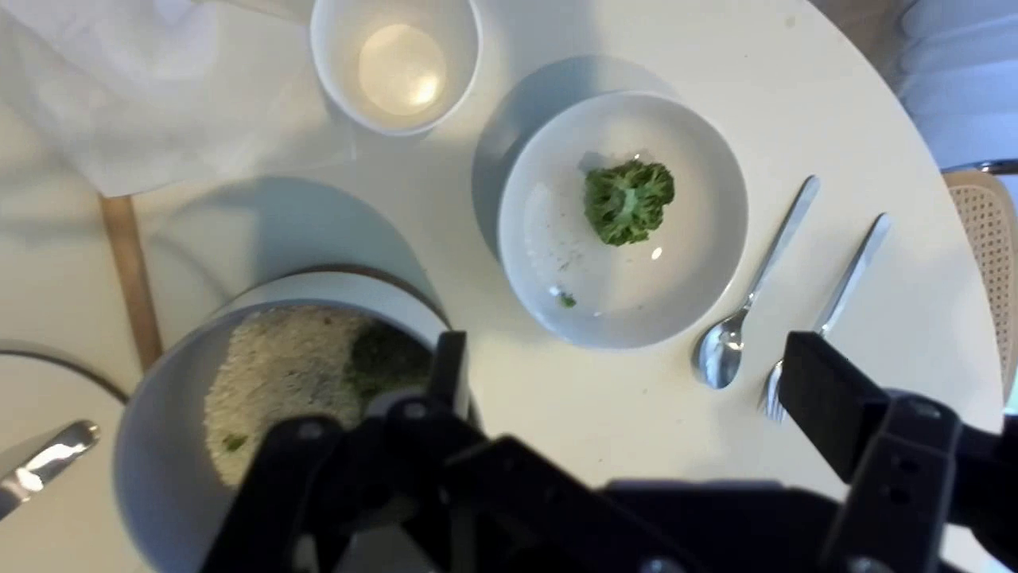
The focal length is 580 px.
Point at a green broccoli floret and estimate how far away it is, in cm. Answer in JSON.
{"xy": [631, 189], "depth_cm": 40.4}
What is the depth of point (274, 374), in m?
0.412
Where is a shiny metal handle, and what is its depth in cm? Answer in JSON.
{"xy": [878, 231], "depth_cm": 48.4}
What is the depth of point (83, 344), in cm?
40.6
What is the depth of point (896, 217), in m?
0.487
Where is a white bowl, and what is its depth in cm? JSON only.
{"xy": [645, 287], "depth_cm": 45.1}
